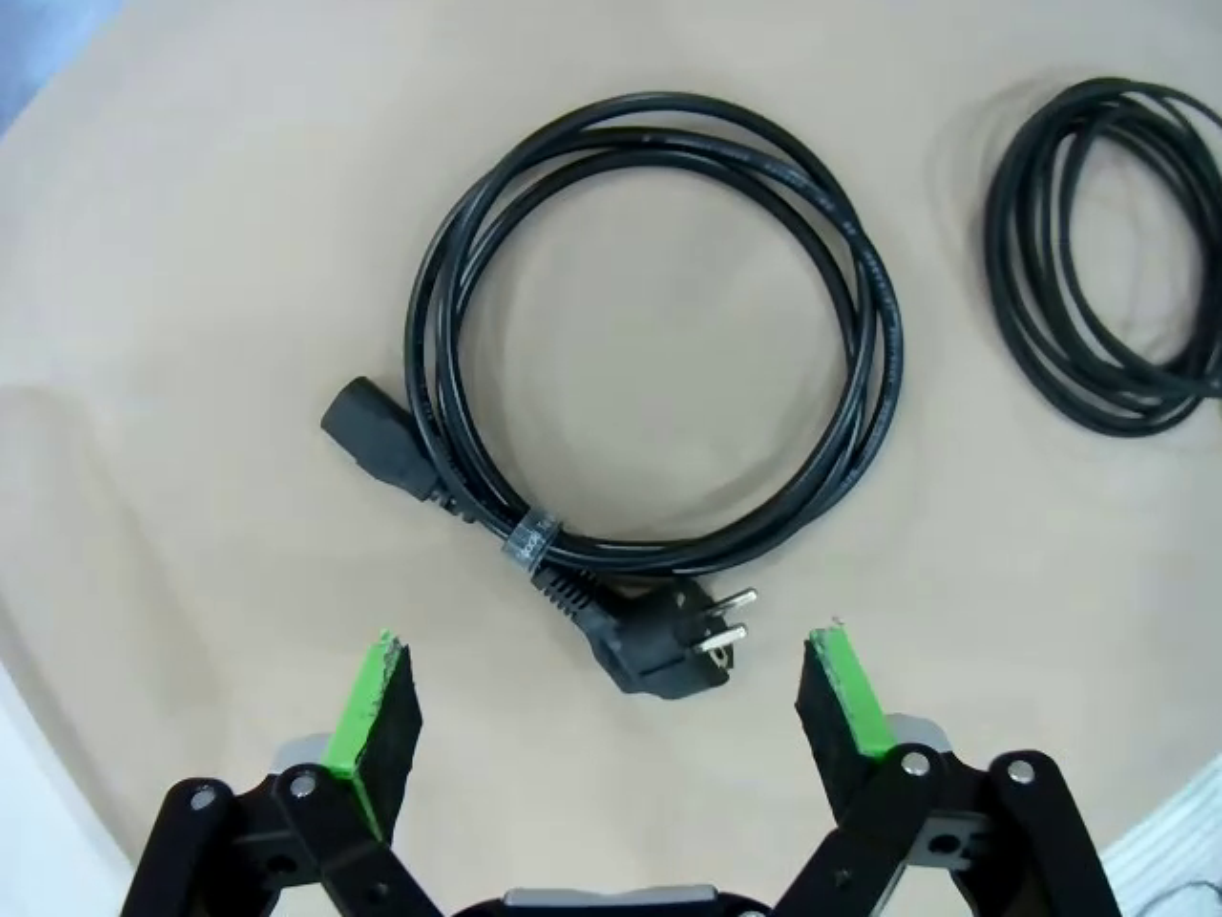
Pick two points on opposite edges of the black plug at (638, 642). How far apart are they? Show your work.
Real size ≈ 3.2 cm
Endpoints: (634, 691), (643, 594)
Apparent size = sqrt((643 - 634)^2 + (691 - 594)^2) = 97 px
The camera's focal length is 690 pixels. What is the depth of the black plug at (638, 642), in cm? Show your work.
Distance from the camera = focal length * real size / apparent size = 690 * 3.2 / 97 = 22.8 cm
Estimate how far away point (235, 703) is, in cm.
24.9
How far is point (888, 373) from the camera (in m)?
0.210
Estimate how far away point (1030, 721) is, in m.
0.240
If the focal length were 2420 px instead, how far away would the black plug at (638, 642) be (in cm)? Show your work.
Distance from the camera = focal length * real size / apparent size = 2420 * 3.2 / 97 = 79.8 cm
